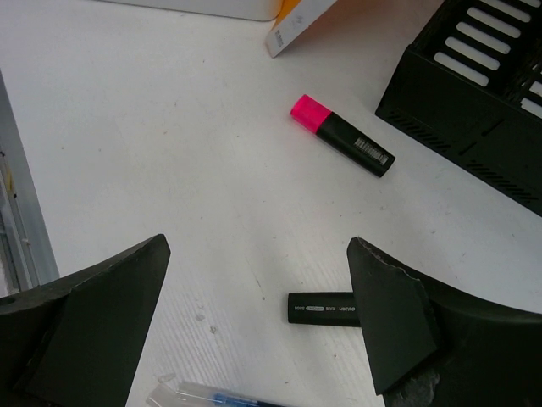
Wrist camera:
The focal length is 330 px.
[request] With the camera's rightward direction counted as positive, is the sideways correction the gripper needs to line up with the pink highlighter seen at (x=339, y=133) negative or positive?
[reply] positive
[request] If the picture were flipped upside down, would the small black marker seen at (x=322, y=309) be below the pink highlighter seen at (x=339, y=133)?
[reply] no
